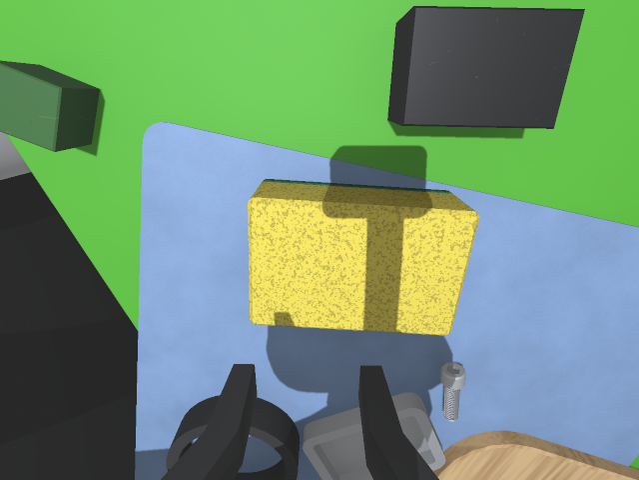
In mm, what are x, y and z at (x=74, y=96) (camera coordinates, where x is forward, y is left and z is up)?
(160, 112, 65)

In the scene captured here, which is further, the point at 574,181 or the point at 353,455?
the point at 353,455

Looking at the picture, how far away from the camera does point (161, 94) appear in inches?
6.98

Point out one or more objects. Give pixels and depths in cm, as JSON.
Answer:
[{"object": "bolt", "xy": [451, 388], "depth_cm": 22.8}, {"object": "block", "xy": [46, 106], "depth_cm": 15.3}, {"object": "box", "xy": [481, 66], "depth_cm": 13.8}, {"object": "tray", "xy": [350, 448], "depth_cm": 26.7}, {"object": "sponge", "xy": [357, 256], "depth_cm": 16.4}]

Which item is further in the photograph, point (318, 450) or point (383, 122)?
point (318, 450)

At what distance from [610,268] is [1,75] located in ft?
1.070

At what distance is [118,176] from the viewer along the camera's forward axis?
193 mm

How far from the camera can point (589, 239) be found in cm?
20.3

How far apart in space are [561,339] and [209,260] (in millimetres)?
232

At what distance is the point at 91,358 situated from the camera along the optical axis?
0.574 m

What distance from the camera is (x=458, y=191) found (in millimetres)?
193

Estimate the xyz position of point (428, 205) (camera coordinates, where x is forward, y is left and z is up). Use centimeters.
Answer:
(16.2, -5.0, 1.6)

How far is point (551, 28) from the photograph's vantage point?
0.436 feet

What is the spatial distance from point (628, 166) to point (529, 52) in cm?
10.5

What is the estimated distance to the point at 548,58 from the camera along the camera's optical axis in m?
0.137

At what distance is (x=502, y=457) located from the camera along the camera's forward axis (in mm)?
269

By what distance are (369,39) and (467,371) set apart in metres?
0.214

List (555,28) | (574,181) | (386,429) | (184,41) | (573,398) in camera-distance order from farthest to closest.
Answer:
(573,398) > (574,181) > (184,41) > (555,28) > (386,429)
